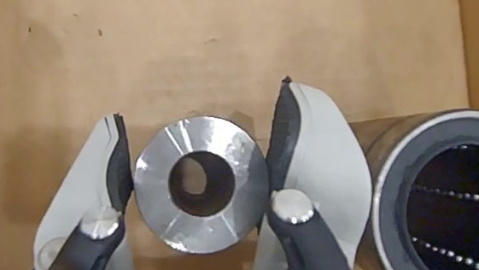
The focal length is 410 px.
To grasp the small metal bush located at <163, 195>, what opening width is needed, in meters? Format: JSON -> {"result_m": 0.036}
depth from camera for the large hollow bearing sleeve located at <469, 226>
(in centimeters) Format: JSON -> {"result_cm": 11.5}
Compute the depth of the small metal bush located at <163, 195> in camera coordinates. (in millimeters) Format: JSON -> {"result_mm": 110}
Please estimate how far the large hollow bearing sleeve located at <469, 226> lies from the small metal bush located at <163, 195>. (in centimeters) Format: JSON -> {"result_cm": 8.9}
